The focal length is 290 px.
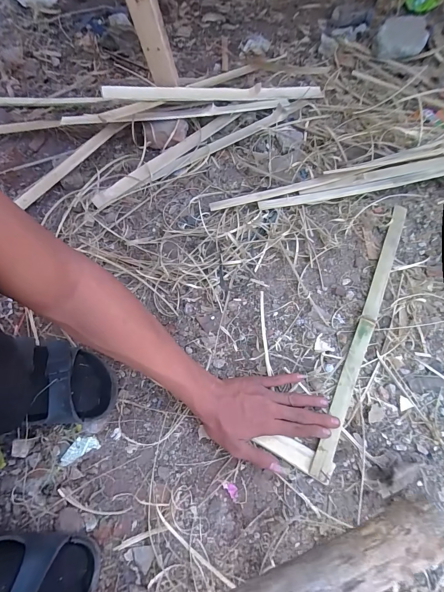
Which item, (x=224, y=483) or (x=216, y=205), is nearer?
(x=224, y=483)

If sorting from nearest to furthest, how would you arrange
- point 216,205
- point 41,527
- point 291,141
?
point 41,527, point 216,205, point 291,141

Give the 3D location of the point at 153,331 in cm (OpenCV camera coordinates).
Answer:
(-7.3, 3.7, 31.2)

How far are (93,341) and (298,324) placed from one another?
311mm

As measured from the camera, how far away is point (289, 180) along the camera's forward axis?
603 mm

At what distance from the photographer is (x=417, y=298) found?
478 mm

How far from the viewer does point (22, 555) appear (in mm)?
329

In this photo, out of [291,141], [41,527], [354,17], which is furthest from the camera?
[354,17]

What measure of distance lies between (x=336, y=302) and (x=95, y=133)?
0.645 m

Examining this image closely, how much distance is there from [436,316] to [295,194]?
1.056ft

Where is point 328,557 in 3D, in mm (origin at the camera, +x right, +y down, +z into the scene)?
(87, 215, 241)

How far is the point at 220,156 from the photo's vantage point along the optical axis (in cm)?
64.2

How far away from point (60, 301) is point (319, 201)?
19.34 inches

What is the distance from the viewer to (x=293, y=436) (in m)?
0.395

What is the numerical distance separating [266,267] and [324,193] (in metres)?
0.192

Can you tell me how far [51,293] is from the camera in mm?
240

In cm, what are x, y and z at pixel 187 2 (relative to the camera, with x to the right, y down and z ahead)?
(-11.2, -94.3, 94.4)

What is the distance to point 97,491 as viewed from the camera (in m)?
0.390

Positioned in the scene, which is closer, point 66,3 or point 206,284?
point 206,284

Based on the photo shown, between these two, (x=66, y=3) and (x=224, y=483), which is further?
(x=66, y=3)

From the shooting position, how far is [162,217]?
1.920 ft

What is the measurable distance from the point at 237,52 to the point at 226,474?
1.033 m

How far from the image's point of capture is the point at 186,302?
0.505m
